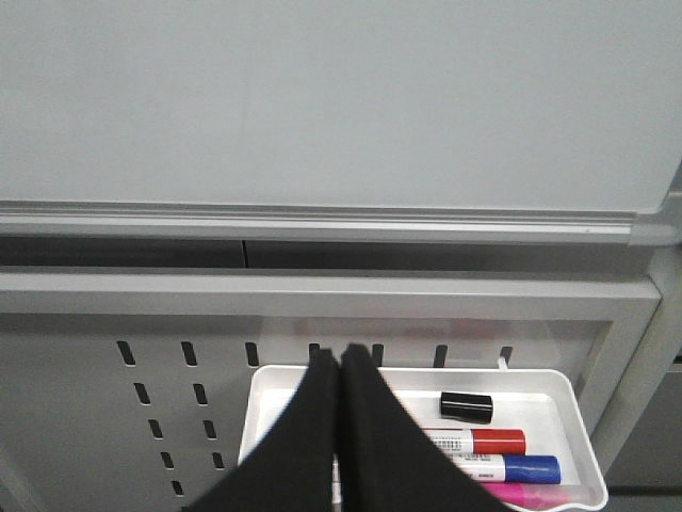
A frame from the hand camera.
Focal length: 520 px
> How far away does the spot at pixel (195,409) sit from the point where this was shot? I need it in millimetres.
374 millimetres
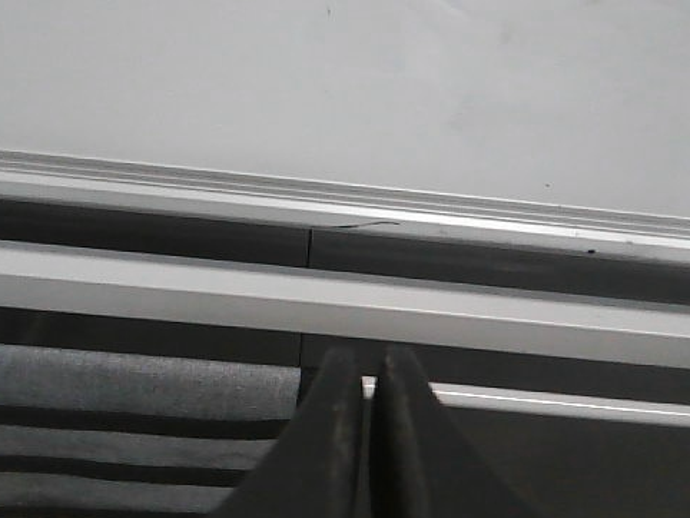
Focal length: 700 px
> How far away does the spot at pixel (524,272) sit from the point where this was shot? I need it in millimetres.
284 millimetres
